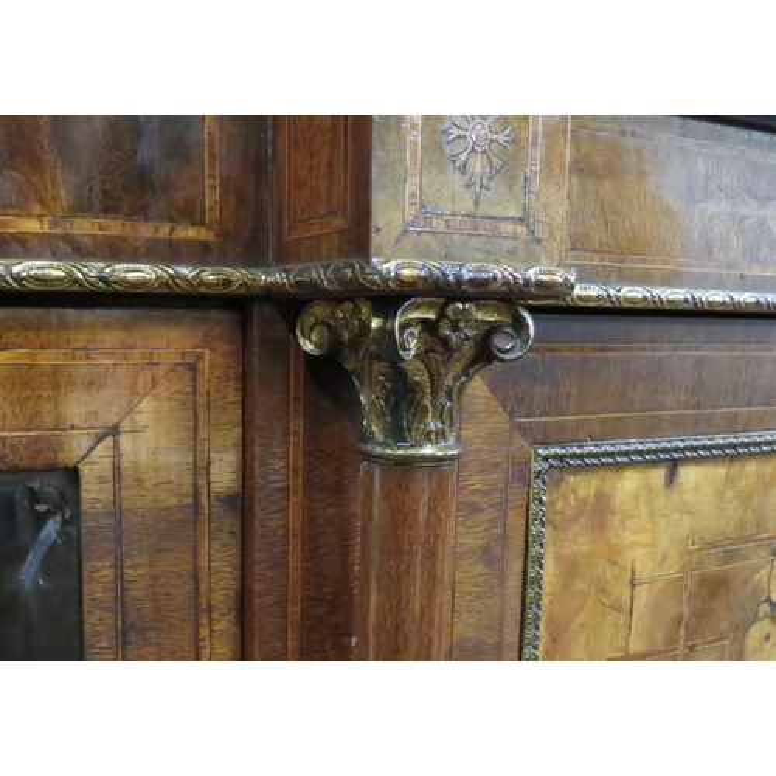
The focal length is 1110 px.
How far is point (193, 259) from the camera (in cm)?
42.9
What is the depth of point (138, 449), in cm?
44.2
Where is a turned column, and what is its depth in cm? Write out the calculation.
Position in the image: (408, 450)
Edges: (402, 658), (418, 298)
Apparent size = √((418 - 402)² + (658 - 298)²) = 360 px
Real size ≈ 13.3 cm
Distance from the camera = focal length × real size / apparent size = 1110 × 13.3 / 360 = 41.0 cm
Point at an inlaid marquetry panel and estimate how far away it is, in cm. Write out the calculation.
Position in the image: (469, 187)
Edges: (373, 187), (564, 188)
Apparent size = √((564 - 373)² + (188 - 187)²) = 191 px
Real size ≈ 6.6 cm
Distance from the camera = focal length × real size / apparent size = 1110 × 6.6 / 191 = 38.4 cm
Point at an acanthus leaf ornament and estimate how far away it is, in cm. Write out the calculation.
Position in the image: (415, 363)
Edges: (309, 351), (526, 348)
Apparent size = √((526 - 309)² + (351 - 348)²) = 217 px
Real size ≈ 7.9 cm
Distance from the camera = focal length × real size / apparent size = 1110 × 7.9 / 217 = 40.4 cm
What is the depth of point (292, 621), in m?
0.461
